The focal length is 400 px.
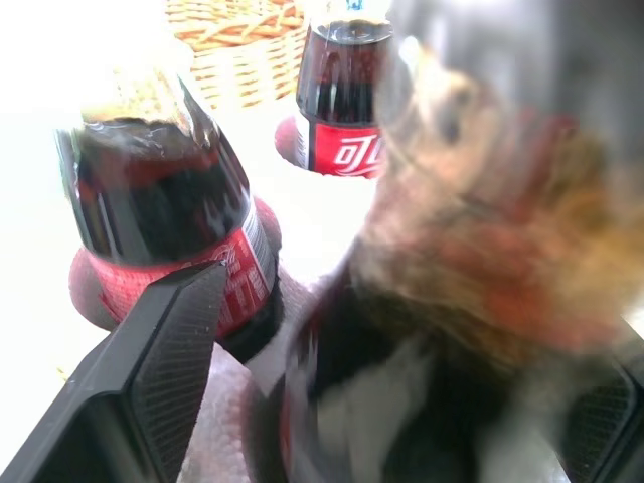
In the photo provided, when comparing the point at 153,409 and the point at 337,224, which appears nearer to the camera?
the point at 153,409

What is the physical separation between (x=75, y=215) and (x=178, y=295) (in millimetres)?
51

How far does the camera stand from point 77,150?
9.5cm

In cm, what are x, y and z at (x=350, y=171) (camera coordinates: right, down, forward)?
(1.2, -3.0, 17.0)

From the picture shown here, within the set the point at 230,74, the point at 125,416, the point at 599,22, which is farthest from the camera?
the point at 230,74

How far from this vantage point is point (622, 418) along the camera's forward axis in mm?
65

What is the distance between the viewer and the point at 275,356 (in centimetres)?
12.2

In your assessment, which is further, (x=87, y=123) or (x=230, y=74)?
(x=230, y=74)

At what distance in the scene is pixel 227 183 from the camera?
0.110 meters

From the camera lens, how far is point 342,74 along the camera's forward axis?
0.496 ft

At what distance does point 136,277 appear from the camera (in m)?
0.104

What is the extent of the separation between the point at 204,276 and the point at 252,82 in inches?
10.90

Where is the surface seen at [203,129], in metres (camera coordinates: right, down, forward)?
(-0.031, -0.030, 0.105)

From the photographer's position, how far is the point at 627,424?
6.4 cm

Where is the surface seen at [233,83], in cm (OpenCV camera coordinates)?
(-7.1, -12.9, 32.1)

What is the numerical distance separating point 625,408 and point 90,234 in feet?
0.396

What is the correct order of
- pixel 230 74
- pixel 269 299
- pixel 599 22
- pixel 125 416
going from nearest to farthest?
pixel 125 416 → pixel 599 22 → pixel 269 299 → pixel 230 74

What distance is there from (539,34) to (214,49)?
0.263 metres

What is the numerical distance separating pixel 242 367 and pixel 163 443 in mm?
37

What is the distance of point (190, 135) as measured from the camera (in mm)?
102

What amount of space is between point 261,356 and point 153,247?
47 millimetres

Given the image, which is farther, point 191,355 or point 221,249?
point 221,249

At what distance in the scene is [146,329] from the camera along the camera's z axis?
0.066 m
